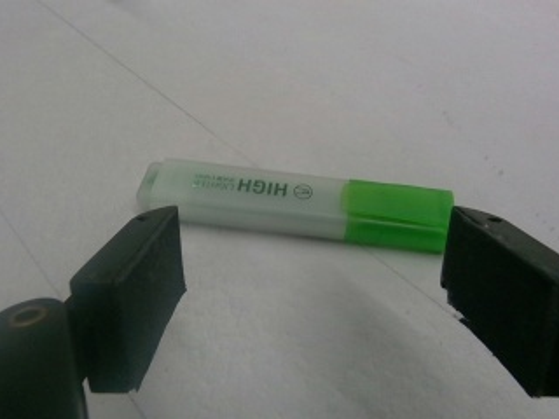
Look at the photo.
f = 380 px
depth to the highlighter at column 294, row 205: 0.14 meters
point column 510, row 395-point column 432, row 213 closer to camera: Point column 510, row 395
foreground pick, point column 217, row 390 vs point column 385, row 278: Point column 217, row 390
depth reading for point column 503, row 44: 0.22 meters
